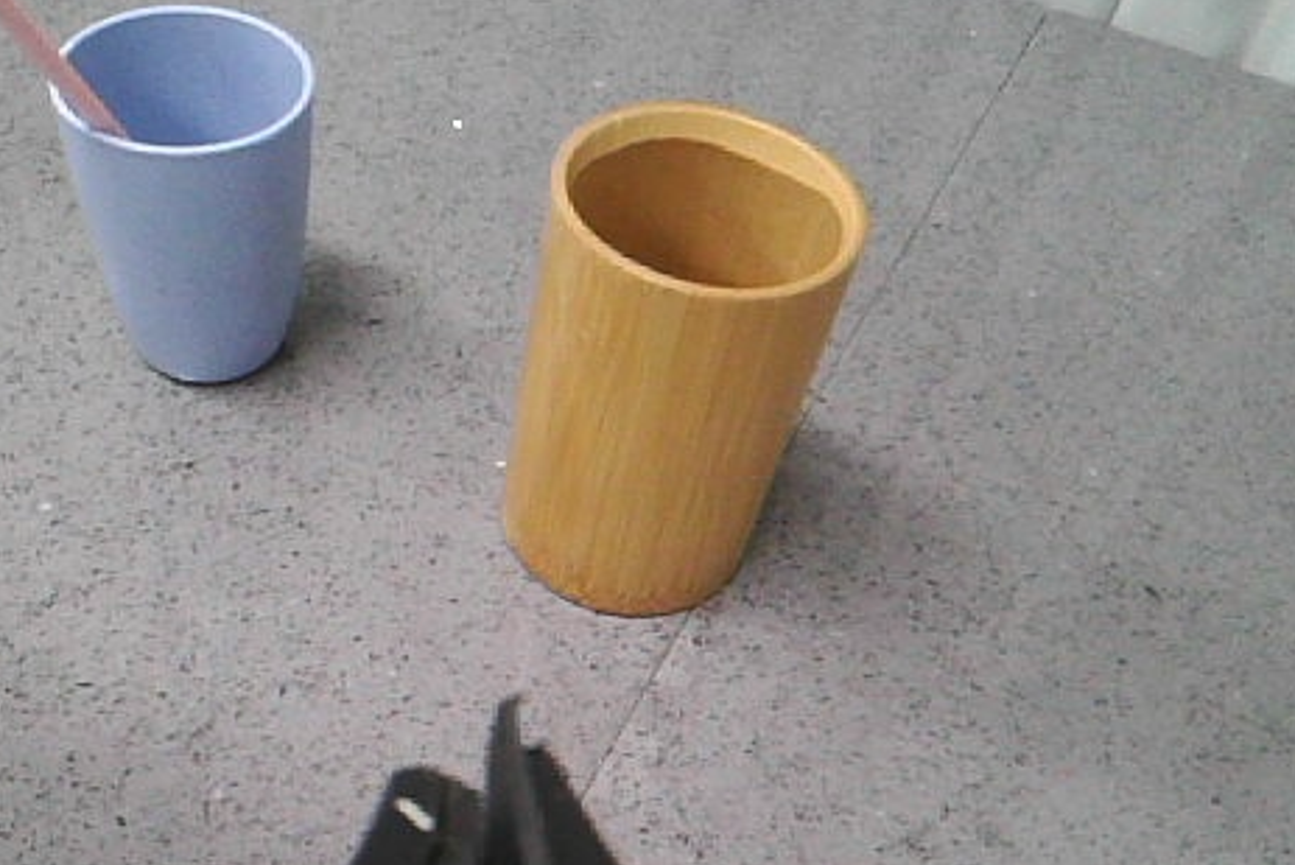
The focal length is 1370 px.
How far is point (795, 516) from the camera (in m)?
0.458
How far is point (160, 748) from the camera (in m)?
0.383
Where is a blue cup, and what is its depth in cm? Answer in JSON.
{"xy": [191, 200], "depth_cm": 40.3}
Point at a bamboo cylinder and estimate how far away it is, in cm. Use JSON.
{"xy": [706, 233], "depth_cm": 40.2}
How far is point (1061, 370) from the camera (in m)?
0.517
